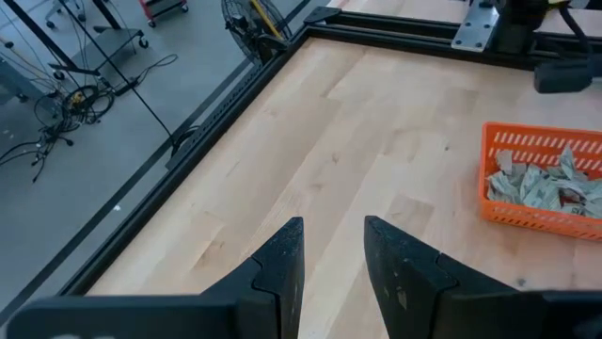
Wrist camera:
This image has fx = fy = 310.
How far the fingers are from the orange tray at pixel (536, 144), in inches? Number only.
14.1

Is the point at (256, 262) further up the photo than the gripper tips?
no

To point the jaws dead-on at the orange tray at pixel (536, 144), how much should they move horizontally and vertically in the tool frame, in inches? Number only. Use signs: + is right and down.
(10.2, 1.3)

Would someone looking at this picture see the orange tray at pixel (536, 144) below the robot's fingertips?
no

